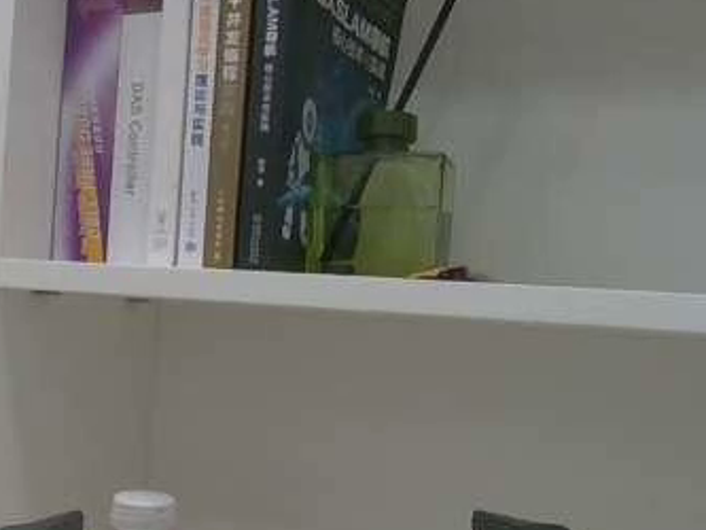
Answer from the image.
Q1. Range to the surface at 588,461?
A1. 64.3 centimeters

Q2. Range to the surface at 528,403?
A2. 65.4 centimeters

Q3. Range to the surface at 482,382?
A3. 66.2 centimeters

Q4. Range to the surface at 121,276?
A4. 48.6 centimeters

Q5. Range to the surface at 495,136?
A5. 67.9 centimeters

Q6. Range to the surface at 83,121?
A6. 55.3 centimeters

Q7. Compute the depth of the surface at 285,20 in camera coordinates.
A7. 52.3 centimeters

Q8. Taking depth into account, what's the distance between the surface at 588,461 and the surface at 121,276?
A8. 37.7 centimeters

